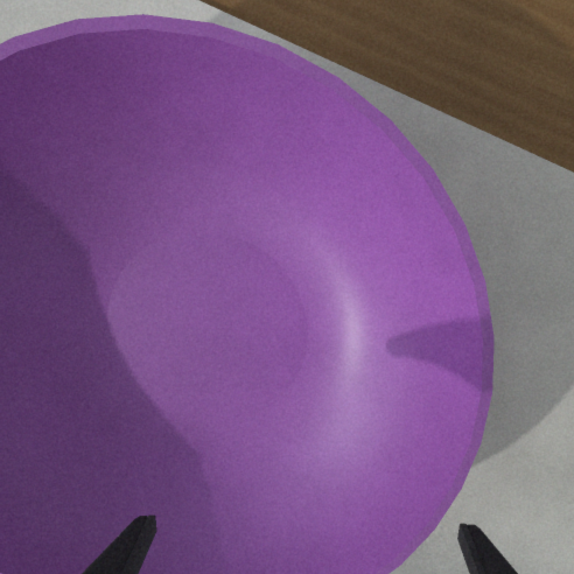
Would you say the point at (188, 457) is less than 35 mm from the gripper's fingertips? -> No.
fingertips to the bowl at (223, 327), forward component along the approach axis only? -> 70 mm.
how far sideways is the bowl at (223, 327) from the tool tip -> 32 mm left.
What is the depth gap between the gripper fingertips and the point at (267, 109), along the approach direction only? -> 48 mm.
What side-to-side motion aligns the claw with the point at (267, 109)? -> 11 mm left.
